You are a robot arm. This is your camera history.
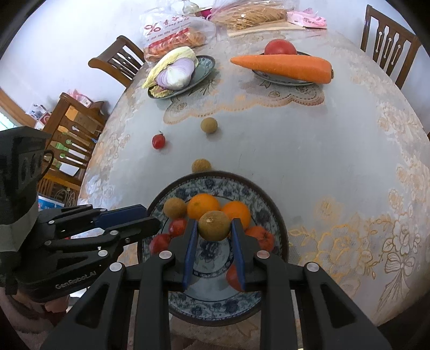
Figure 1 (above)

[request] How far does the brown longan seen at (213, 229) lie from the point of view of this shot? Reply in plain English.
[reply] The brown longan seen at (213, 229) appears at a camera distance of 11.1cm.
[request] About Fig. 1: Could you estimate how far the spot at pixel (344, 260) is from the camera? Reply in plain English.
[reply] Measured from the camera, the spot at pixel (344, 260) is 12.2cm away.
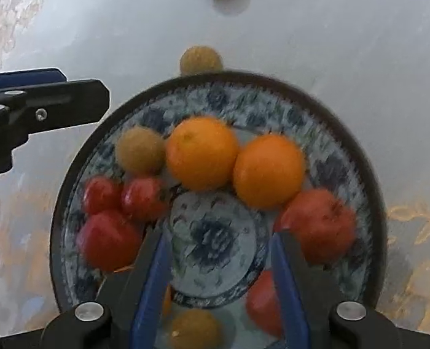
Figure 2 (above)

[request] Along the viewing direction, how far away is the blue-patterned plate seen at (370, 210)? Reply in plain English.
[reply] Measured from the camera, the blue-patterned plate seen at (370, 210) is 15.3cm away.
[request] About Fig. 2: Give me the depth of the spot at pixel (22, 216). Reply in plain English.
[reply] From the lens, the spot at pixel (22, 216) is about 24.6cm away.
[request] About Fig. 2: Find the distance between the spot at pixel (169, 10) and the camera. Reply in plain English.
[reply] The spot at pixel (169, 10) lies at roughly 25.0cm from the camera.
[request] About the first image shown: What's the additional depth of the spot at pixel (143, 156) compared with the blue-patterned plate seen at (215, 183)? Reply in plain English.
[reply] The offset in depth of the spot at pixel (143, 156) relative to the blue-patterned plate seen at (215, 183) is 8.2cm.
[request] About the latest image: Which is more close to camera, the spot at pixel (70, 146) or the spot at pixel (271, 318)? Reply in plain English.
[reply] Weighing the spot at pixel (70, 146) against the spot at pixel (271, 318) for camera distance, the nearer is the spot at pixel (271, 318).
